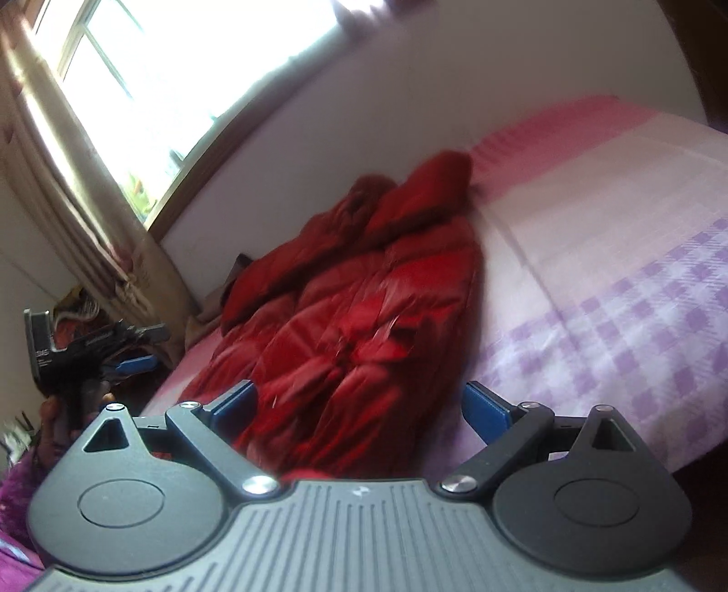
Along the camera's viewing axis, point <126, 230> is 0.995 m out.
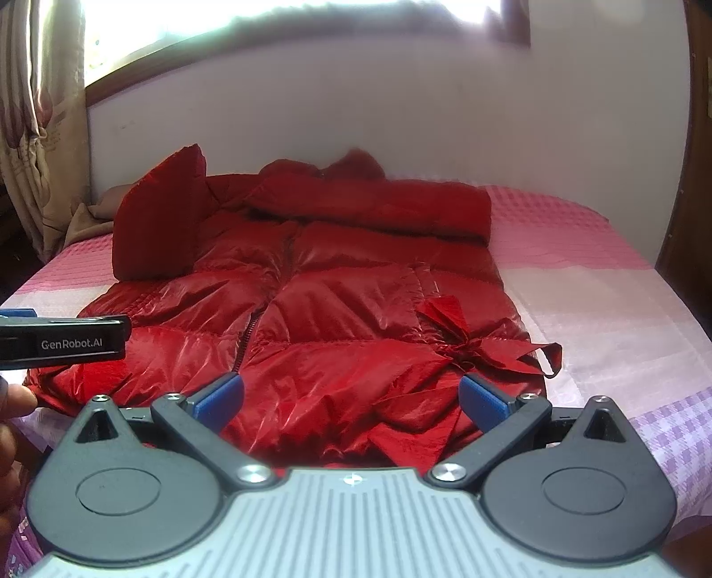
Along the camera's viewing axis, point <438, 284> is 0.322 m out.
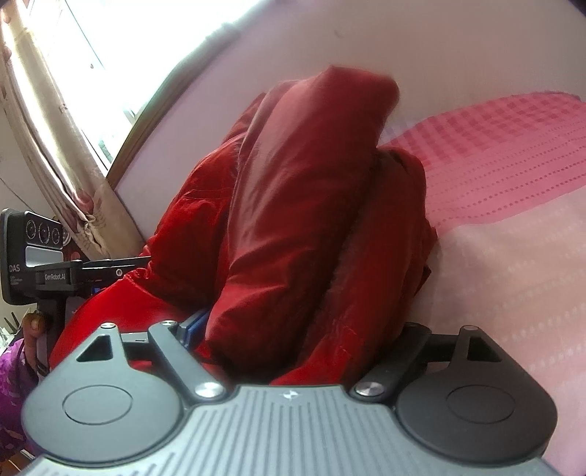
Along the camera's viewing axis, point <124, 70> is 0.692 m out.
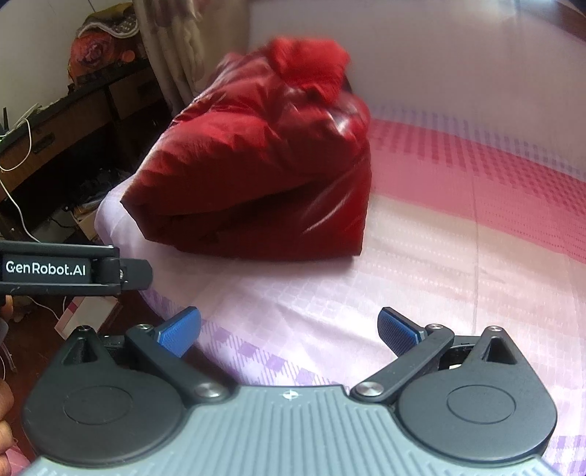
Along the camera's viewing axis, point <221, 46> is 0.696 m out.
